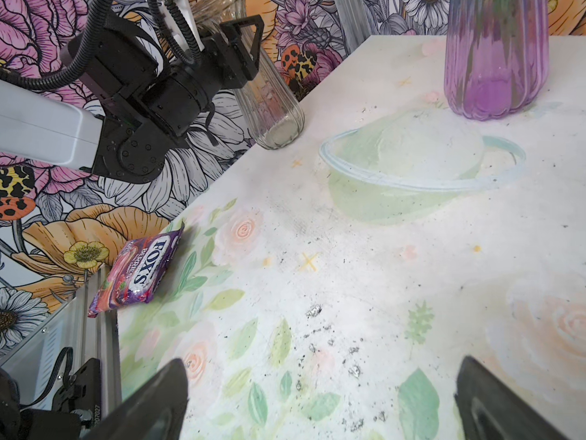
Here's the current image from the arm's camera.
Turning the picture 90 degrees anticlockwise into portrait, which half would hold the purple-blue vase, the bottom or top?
top
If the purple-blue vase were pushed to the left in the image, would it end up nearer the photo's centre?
yes
